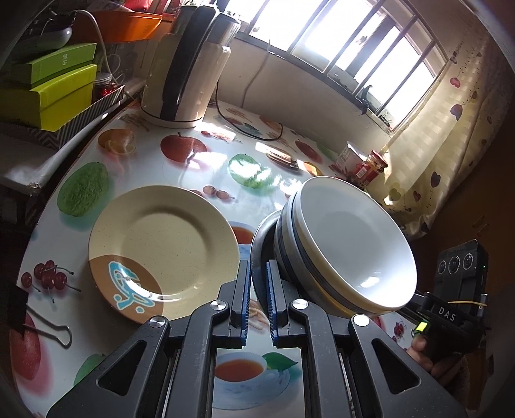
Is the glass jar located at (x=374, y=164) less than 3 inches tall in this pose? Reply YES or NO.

NO

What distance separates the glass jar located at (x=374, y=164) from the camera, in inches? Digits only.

18.1

